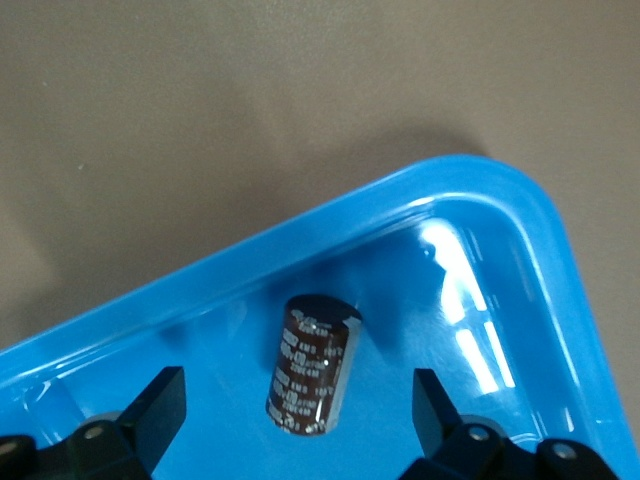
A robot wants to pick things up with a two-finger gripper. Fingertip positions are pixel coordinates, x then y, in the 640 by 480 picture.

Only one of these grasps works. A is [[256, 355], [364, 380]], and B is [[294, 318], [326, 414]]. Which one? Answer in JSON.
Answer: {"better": "A", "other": "finger_hits_object"}

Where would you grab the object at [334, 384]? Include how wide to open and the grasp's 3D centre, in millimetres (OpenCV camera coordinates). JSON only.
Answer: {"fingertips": [[252, 339], [376, 364]], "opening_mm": 51, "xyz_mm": [-4, 44, 158]}

